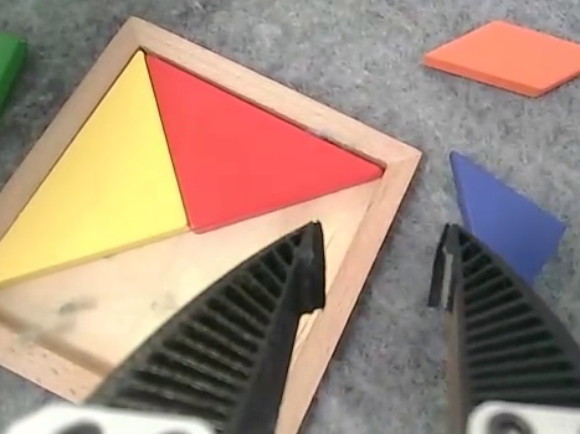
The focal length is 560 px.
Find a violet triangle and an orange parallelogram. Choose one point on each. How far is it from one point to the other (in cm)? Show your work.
Violet triangle: at (504, 218), depth ≈ 20.2 cm
Orange parallelogram: at (514, 56), depth ≈ 22.8 cm
Offset in the image plane ≈ 6.3 cm
Depth offset = 22.8 − 20.2 = 2.6 cm
Straight-line distance = √(offset in the image plane² + depth offset²) = √(6.3² + 2.6²) = 6.8 cm
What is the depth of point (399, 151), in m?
0.211
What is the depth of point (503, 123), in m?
0.225
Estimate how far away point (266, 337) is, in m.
0.095
